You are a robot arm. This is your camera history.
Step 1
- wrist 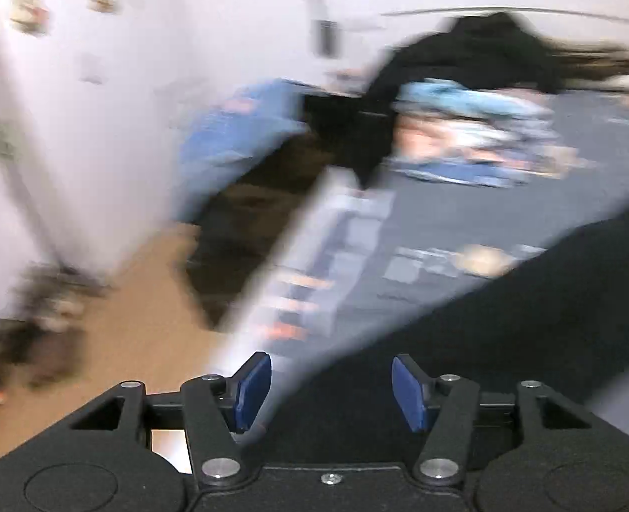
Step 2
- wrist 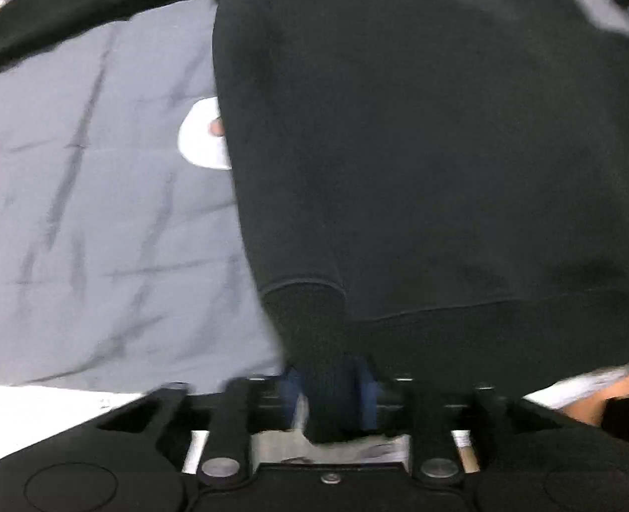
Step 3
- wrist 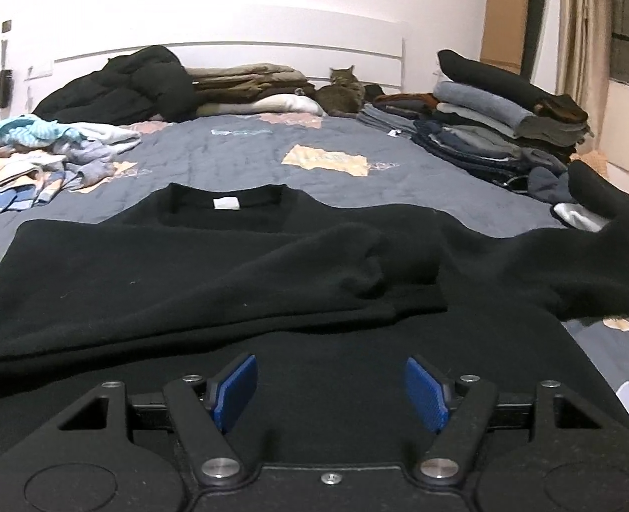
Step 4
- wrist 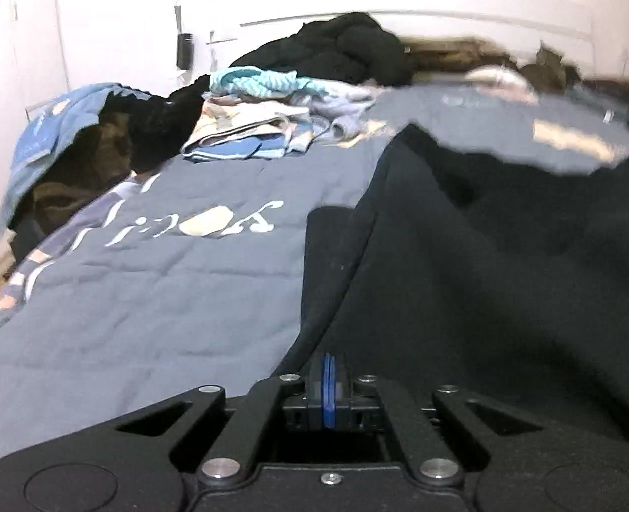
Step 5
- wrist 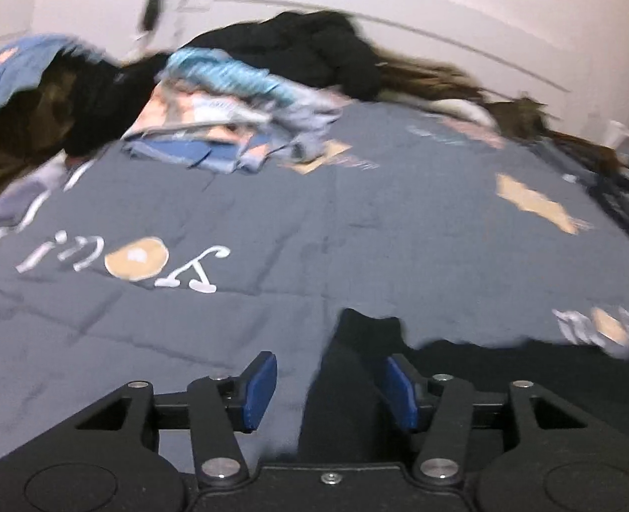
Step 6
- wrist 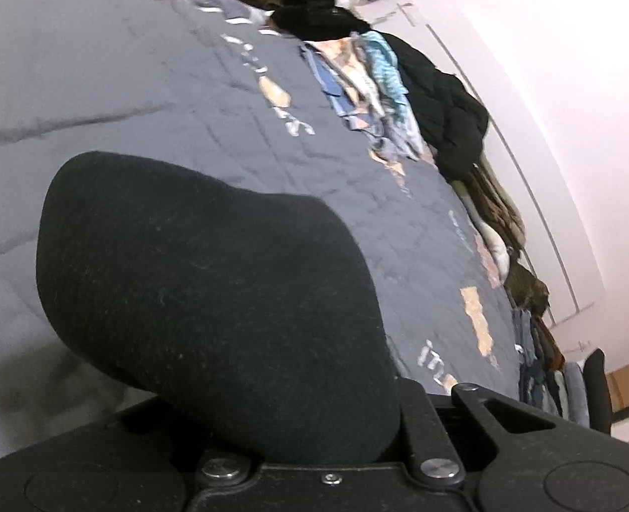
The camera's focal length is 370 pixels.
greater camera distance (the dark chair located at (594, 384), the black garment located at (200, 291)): the dark chair
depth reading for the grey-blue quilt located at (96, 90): 0.26 m
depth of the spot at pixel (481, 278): 1.14 m
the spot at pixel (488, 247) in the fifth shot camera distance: 0.47 m
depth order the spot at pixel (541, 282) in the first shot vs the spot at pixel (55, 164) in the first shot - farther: the spot at pixel (55, 164) in the first shot
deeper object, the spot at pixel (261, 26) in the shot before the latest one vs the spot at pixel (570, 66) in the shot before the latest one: the spot at pixel (570, 66) in the shot before the latest one
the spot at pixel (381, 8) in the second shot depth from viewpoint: 0.23 m
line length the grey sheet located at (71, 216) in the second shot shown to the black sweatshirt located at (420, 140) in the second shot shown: 0.23 m
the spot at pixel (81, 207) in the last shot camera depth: 0.07 m
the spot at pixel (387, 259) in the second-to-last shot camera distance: 0.39 m
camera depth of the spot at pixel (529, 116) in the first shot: 0.69 m
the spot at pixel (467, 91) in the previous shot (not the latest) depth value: 1.29 m
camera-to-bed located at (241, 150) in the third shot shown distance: 0.84 m
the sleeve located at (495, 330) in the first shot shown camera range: 0.34 m
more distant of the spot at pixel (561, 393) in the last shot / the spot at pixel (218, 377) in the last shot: the spot at pixel (561, 393) in the last shot
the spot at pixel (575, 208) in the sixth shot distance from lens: 1.54 m
